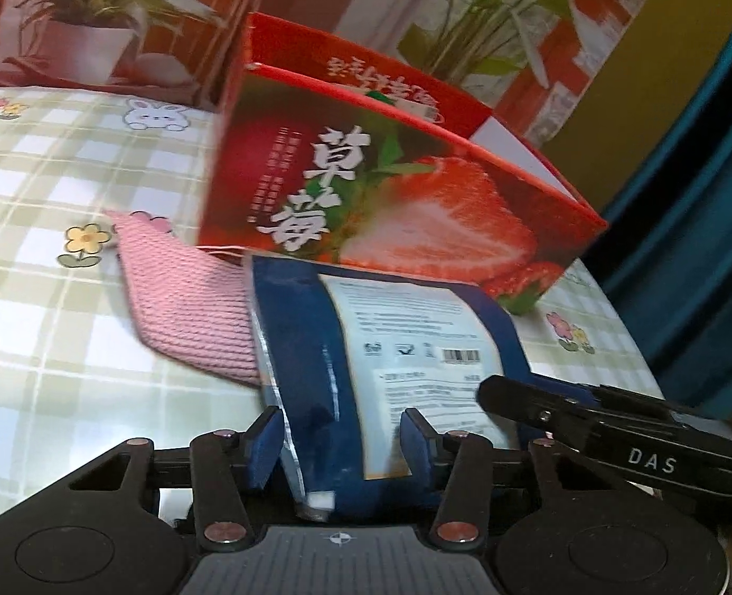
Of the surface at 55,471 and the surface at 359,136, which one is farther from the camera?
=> It's the surface at 359,136.
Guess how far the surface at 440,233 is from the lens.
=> About 26.3 centimetres from the camera.
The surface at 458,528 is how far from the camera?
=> Looks like 5.9 centimetres.
